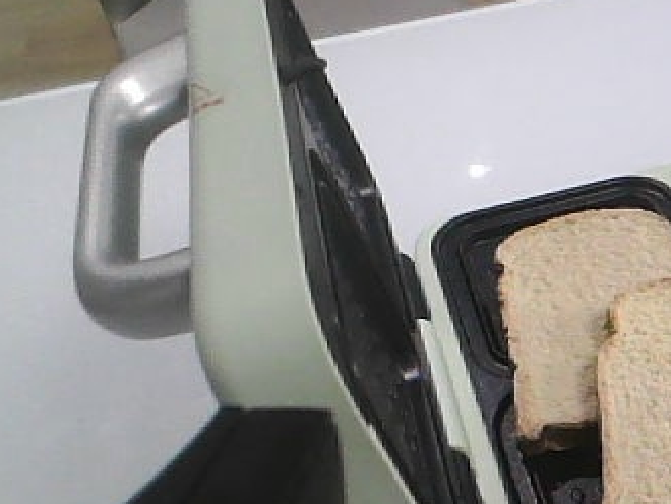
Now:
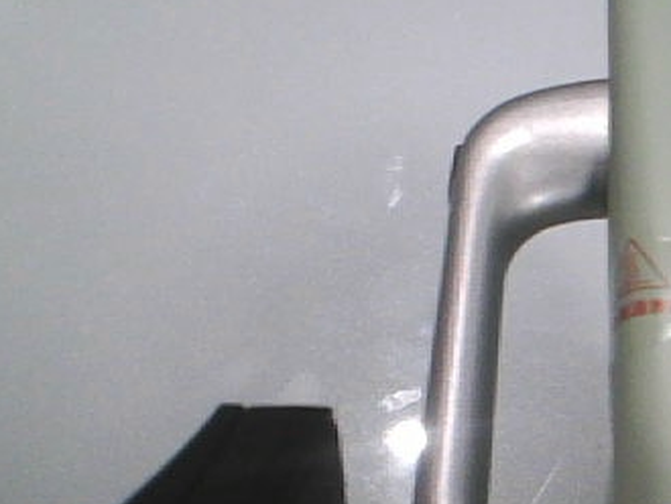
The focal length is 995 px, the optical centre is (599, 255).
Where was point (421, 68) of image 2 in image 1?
[167, 180]
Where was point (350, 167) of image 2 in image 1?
hidden
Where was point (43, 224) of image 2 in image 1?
out of view
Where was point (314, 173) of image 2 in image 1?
hidden
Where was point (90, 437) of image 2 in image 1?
out of view
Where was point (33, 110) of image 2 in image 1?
out of view
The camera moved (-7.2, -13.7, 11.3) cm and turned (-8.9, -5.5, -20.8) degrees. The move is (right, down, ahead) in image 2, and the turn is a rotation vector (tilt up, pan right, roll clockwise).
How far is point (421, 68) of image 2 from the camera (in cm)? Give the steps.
Match in image 1: (167, 180)
Lens distortion: small
Without the rotation = (167, 180) rotated by (8.9, 5.5, 20.8) degrees = (343, -103)
Shift in y = -103 - 68 = -171 px
Pixels from centre = -103 - 255 = -358 px
Depth = (focal length * move down - pixels from centre * move ahead) / shift = (995 * (-13.7) - (-358) * 11.3) / (-171) = (-13631.5 - (-4045.4)) / (-171) = -9586.1 / (-171) = 56.1 cm
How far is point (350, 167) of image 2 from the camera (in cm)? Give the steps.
Match in image 1: hidden, so can't triangulate
Depth by eye ~ 51.6 cm
